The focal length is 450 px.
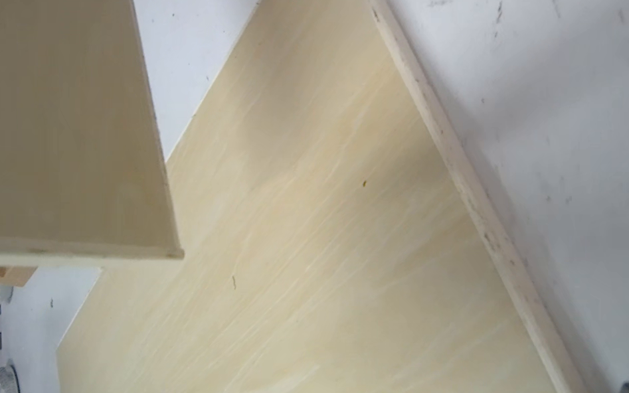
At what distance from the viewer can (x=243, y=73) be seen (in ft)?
0.63

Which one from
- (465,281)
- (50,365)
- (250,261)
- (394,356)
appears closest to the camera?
(465,281)

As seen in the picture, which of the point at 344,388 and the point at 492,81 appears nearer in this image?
the point at 492,81

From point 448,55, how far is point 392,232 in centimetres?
5.1

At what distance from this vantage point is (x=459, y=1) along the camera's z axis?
0.11 m

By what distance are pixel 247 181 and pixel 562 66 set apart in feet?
0.42

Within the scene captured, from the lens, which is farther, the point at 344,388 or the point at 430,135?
the point at 344,388

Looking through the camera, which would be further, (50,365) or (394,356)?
(50,365)

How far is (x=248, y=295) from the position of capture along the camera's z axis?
7.65 inches

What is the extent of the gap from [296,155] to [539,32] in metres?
0.09

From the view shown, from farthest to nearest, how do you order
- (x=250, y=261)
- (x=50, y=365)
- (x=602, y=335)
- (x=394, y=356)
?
(x=50, y=365)
(x=250, y=261)
(x=394, y=356)
(x=602, y=335)

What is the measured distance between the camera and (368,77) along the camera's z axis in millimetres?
138

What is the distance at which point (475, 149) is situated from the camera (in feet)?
0.37

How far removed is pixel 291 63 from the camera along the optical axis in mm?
167

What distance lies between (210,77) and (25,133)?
10.6 centimetres

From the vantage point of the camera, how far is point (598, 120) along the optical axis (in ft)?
0.29

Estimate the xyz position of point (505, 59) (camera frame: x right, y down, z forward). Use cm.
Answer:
(4.8, -3.2, 10.5)

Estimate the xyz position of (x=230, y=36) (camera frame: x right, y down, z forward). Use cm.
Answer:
(-3.6, -6.7, 19.9)

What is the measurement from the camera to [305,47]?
160 mm

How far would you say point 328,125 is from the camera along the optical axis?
0.15 m

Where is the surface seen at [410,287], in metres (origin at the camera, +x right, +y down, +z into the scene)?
(0.029, 0.024, 0.131)

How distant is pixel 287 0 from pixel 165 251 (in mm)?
96

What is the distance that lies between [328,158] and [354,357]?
6.2cm
